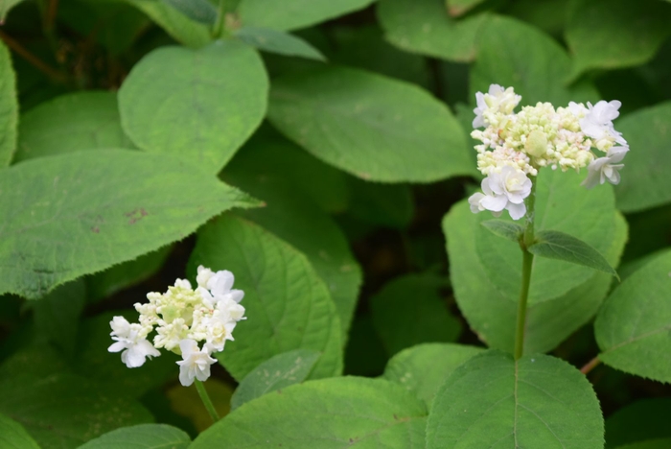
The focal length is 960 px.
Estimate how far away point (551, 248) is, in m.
0.492
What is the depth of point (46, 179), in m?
0.585
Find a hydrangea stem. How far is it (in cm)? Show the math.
Position in the image: (524, 271)
Edge pixels: (519, 358), (534, 177)
Span in the image = sqrt((534 - 519)^2 + (358 - 177)^2) = 182 px
Real span: about 9.6 cm
Distance from the camera = focal length * real span / span in the image = 960 * 9.6 / 182 = 50.6 cm
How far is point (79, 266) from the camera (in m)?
0.542
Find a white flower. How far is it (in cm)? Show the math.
Position in the image: (503, 193)
Edge pixels: (471, 205), (530, 182)
Span in the image = sqrt((530 - 471)^2 + (205 - 182)^2) = 63 px
Real span: about 3.1 cm
Distance from the camera = focal length * real span / span in the image = 960 * 3.1 / 63 = 47.2 cm
